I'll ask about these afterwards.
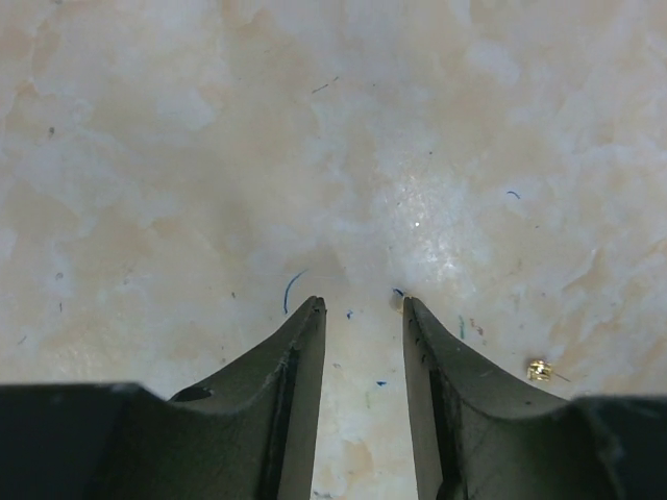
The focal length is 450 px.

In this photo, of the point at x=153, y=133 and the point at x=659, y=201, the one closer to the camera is the point at x=153, y=133.
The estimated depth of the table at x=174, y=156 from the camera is 7 inches.
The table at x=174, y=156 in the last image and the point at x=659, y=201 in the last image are 9 inches apart.
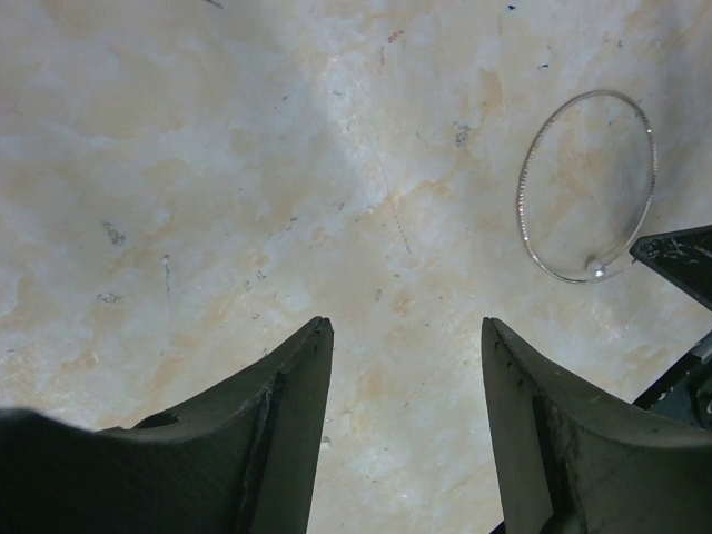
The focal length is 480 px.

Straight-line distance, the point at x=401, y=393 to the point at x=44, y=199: 7 inches.
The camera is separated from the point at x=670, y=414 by 15 inches.
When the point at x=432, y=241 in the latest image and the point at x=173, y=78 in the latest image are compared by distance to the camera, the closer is the point at x=173, y=78 in the latest image.
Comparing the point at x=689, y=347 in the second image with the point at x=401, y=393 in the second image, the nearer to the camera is the point at x=401, y=393 in the second image.
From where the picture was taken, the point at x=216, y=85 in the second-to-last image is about 7 inches away.
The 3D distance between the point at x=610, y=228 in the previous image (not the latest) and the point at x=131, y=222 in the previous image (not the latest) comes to 8 inches.
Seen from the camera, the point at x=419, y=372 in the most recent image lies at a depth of 10 inches.
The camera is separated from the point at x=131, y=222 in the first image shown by 7 inches.
